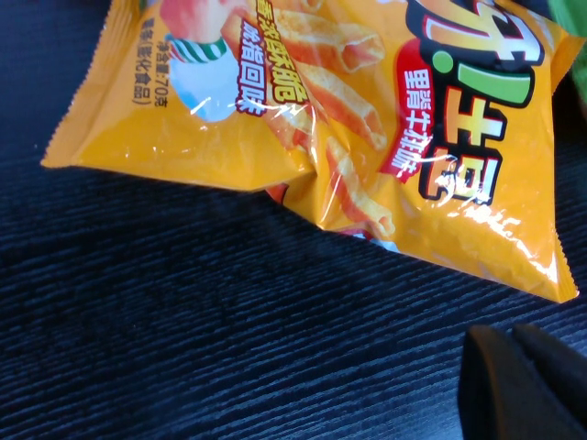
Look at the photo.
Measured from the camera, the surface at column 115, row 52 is 9.1 inches away.
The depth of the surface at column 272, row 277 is 11.3 inches.
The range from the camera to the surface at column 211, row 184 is 9.2 inches.
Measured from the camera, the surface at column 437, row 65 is 9.2 inches away.
